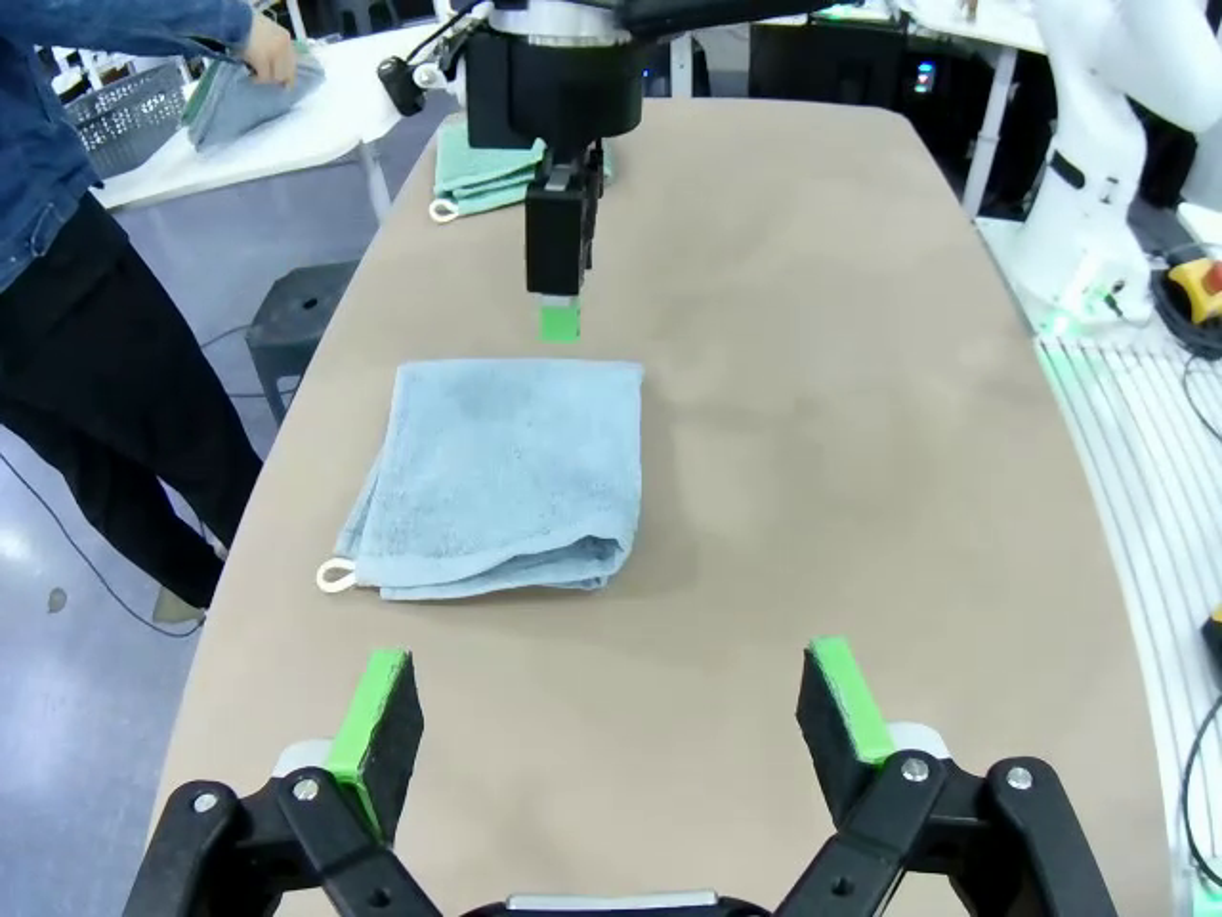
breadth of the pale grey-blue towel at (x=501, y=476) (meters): 0.185
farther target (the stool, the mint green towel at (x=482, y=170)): stool
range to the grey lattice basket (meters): 0.883
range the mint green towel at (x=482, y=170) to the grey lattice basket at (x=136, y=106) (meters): 0.797
